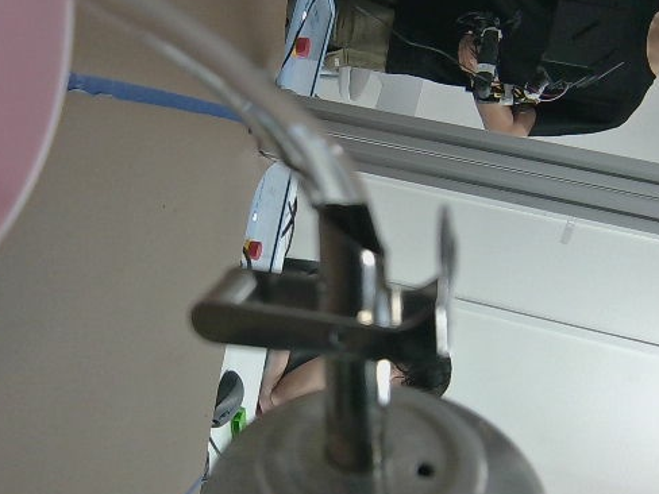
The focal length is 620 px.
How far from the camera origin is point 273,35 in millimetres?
596

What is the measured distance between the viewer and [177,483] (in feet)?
2.026

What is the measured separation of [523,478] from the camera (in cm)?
19.4

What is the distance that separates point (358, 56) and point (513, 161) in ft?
3.578

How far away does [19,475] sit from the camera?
332 mm

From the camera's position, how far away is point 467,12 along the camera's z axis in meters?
1.470

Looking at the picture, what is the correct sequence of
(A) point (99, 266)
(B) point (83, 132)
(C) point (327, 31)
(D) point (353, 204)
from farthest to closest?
1. (C) point (327, 31)
2. (A) point (99, 266)
3. (B) point (83, 132)
4. (D) point (353, 204)

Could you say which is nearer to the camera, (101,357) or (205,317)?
(205,317)

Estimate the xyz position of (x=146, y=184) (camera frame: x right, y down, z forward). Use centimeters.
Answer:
(-11.9, -4.1, 40.4)

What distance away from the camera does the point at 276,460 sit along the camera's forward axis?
0.629 feet

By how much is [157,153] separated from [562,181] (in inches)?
14.13

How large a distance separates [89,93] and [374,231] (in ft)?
0.688

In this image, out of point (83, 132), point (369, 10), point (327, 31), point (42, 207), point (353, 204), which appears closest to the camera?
point (353, 204)

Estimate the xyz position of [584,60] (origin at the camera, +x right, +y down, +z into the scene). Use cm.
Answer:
(45.8, -33.7, 114.4)

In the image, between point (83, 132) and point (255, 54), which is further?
point (255, 54)

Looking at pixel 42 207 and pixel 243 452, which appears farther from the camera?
pixel 42 207

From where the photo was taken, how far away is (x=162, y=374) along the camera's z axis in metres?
0.513

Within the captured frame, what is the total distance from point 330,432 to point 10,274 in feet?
0.605

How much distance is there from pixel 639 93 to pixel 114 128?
1510 millimetres

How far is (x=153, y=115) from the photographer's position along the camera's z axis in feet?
1.292

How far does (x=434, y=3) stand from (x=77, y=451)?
1.355 m

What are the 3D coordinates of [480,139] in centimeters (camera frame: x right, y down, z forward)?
(13.7, -9.8, 57.6)

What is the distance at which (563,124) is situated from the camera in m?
1.578
